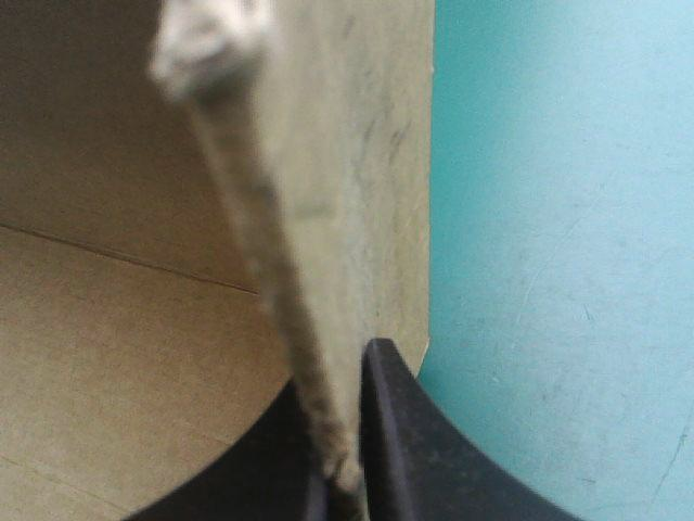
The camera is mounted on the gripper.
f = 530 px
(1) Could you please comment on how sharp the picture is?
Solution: The cardboard edge nearest the camera is blurry, while the surfaces further away look clearer.
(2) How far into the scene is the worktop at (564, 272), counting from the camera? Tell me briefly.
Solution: The camera is 9.6 inches from the worktop at (564, 272).
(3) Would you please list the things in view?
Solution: Brown cardboard box, blue-green surface, dark gripper fingers.
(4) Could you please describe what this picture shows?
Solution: It is a close-up of the edge of what looks like an open cardboard box, with its brown inside on the left, a scuffed blue-green surface on the right, and dark gripper fingers at the bottom.
